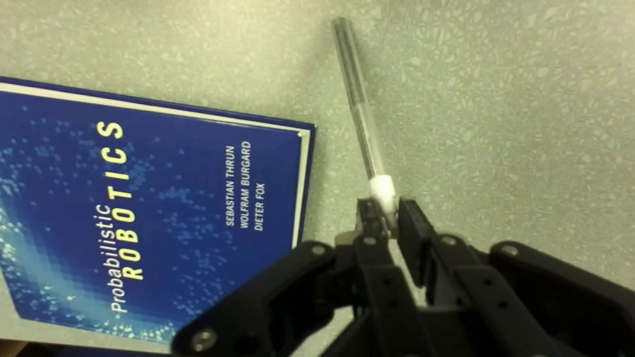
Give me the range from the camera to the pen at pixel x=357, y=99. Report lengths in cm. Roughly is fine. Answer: 20cm
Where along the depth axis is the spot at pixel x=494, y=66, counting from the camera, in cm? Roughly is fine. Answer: 22cm
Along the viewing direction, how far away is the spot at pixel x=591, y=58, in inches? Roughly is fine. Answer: 8in
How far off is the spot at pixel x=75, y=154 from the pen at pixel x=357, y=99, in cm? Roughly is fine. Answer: 19cm
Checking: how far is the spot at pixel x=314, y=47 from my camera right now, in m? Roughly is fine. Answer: 0.22m
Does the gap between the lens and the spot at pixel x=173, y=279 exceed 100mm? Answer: yes
